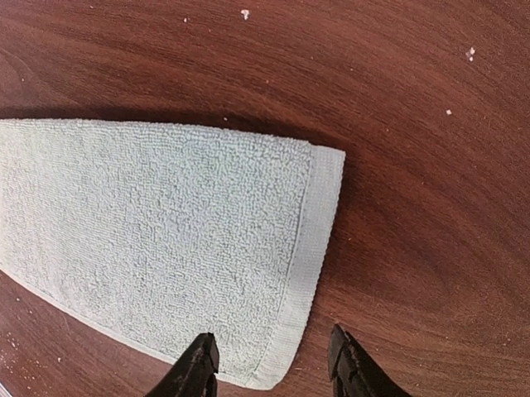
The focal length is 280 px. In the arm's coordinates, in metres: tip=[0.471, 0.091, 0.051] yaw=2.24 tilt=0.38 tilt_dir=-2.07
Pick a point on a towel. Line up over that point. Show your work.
Towel: at (164, 233)
Going straight down, the gripper lands at: (283, 309)
Error right in the picture ≈ -0.058 m
Error up in the picture ≈ 0.035 m
Picture right, in the arm's axes = (cos(yaw), sin(yaw)) = (cos(2.24), sin(2.24)) = (-0.620, 0.784)
Picture up, in the arm's axes = (-sin(yaw), cos(yaw)) = (-0.784, -0.620)
Move = error right × picture right + error up × picture up = -0.058 × (-0.620, 0.784) + 0.035 × (-0.784, -0.620) = (0.009, -0.067) m
Goal = tip + move = (0.471, 0.091) + (0.009, -0.067) = (0.480, 0.024) m
Distance to move = √(0.009² + (-0.067)²) = 0.068 m
Lined up to begin with (within 0.02 m)? 0.068 ≥ 0.02, so no
